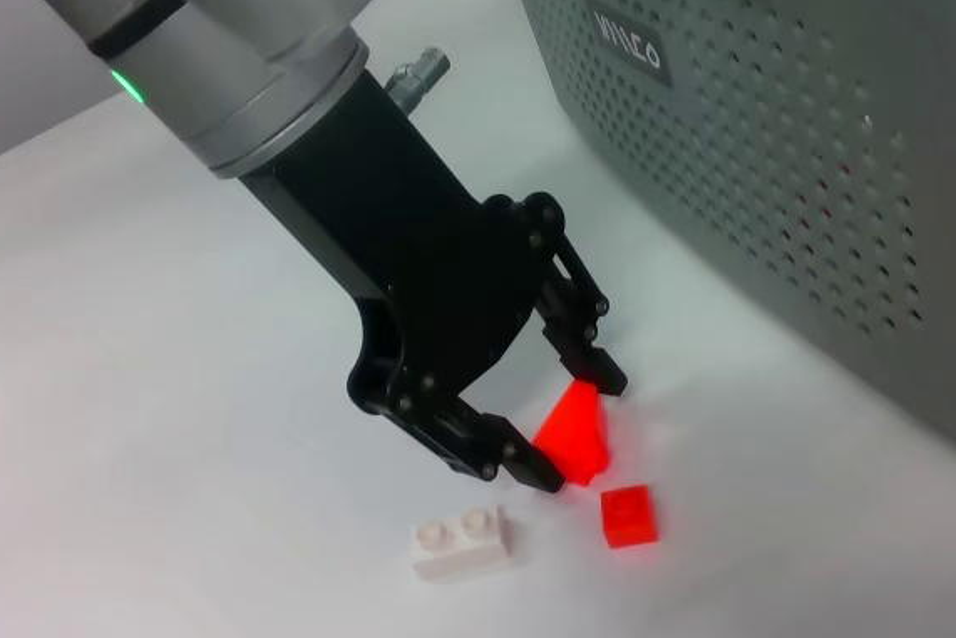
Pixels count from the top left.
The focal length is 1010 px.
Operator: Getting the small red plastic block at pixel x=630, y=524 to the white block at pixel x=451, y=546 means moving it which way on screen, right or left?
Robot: Left.
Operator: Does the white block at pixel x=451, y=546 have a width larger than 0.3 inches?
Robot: Yes.
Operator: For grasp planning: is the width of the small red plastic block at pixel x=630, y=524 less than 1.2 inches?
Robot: Yes.
